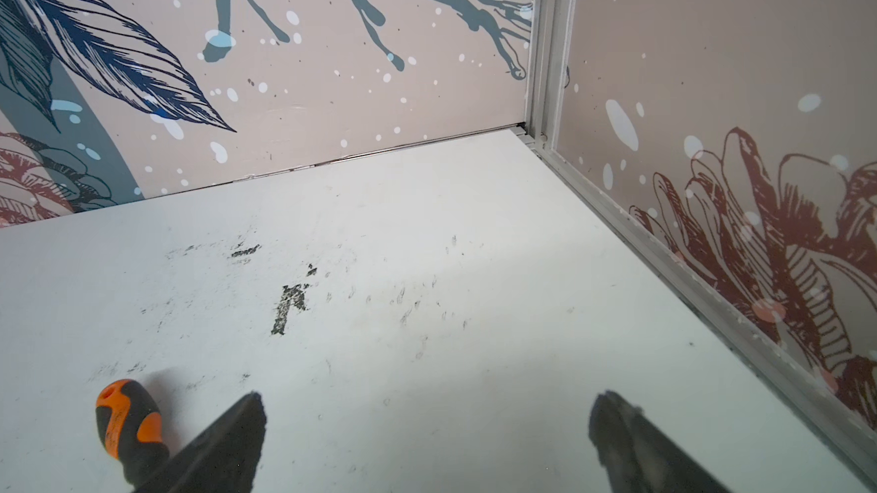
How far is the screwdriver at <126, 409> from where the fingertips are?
Close to 201mm.
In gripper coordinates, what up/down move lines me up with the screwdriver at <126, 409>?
It's 88mm down.
